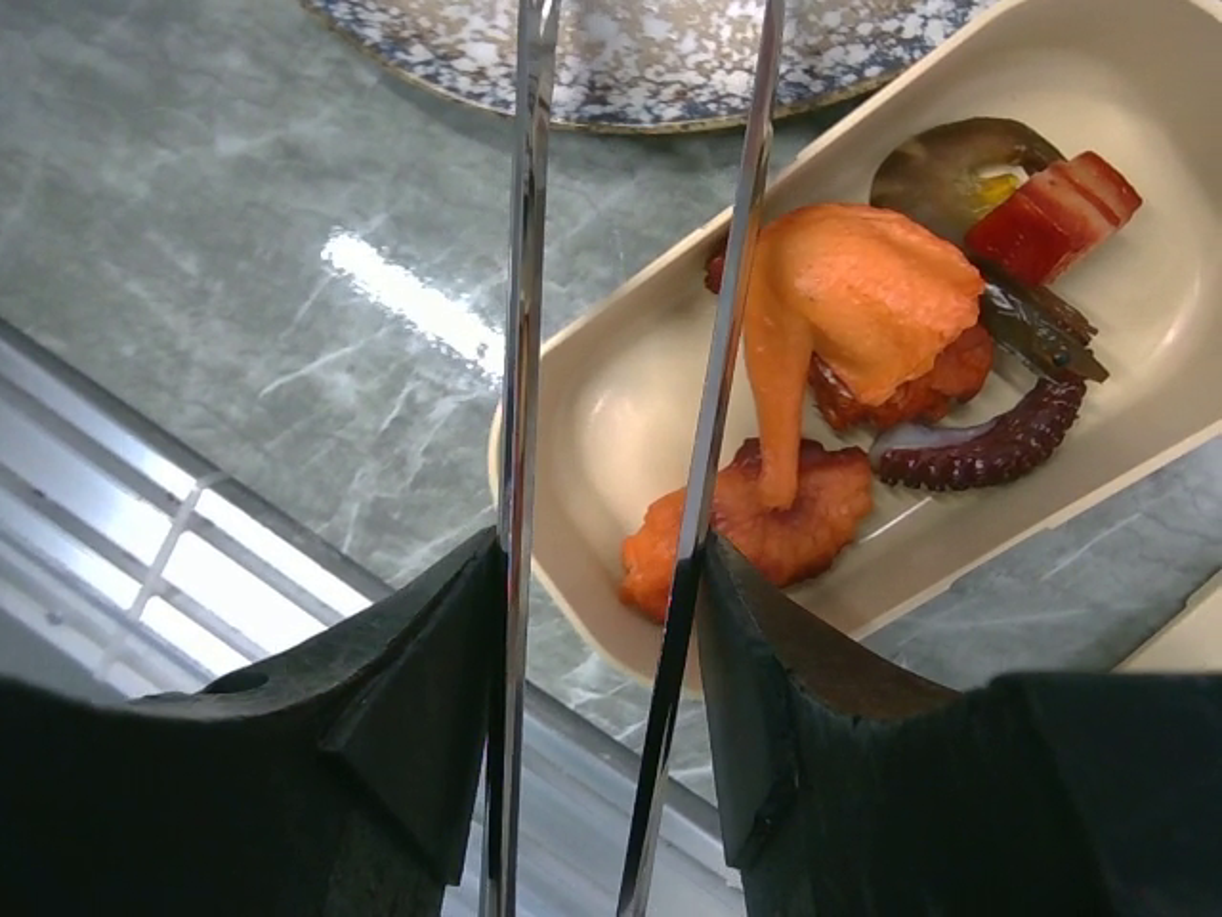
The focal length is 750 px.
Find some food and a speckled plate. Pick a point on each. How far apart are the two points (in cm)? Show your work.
Food: pixel (860, 287), depth ~ 15.8 cm
Speckled plate: pixel (642, 67), depth ~ 19.3 cm
Offset in the image plane ~ 7.9 cm
Depth offset = 19.3 - 15.8 = 3.5 cm
Total distance = sqrt(offset in the image plane**2 + depth offset**2) = sqrt(7.9**2 + 3.5**2) = 8.6 cm
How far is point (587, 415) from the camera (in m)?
0.22
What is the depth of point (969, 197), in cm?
18.3
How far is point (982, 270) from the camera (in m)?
0.17
